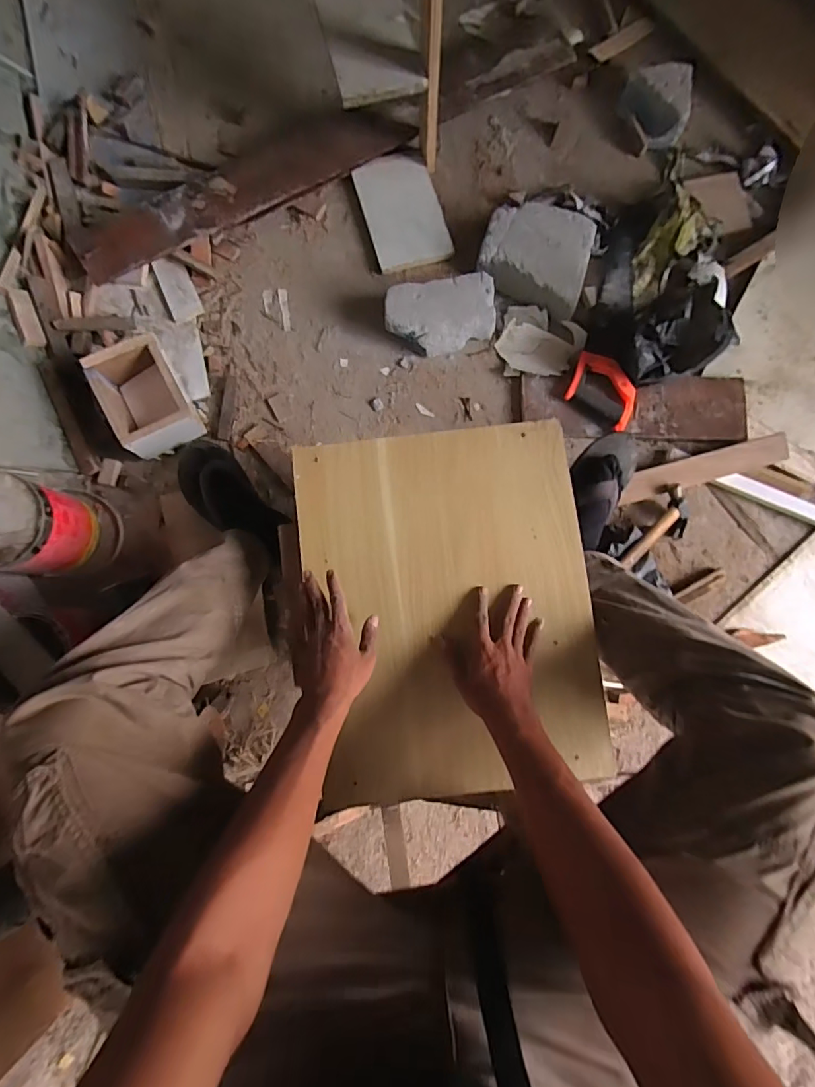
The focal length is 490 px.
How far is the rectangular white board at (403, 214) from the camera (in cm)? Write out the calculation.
Edges: (385, 157), (420, 267)
Actual size ≈ 23.1 cm
Size in the image = √((420 - 385)² + (267 - 157)²) = 115 px
Distance from the camera = focal length × actual size / size in the image = 490 × 23.1 / 115 = 98.4 cm
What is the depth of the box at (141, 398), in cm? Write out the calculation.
Edges: (114, 344), (171, 452)
Actual size ≈ 21.8 cm
Size in the image = √((171 - 114)² + (452 - 344)²) = 122 px
Distance from the camera = focal length × actual size / size in the image = 490 × 21.8 / 122 = 87.6 cm
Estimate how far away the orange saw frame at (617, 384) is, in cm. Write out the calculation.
Edges: (573, 370), (635, 409)
Actual size ≈ 13.5 cm
Size in the image = √((635 - 573)² + (409 - 370)²) = 73 px
Distance from the camera = focal length × actual size / size in the image = 490 × 13.5 / 73 = 90.6 cm
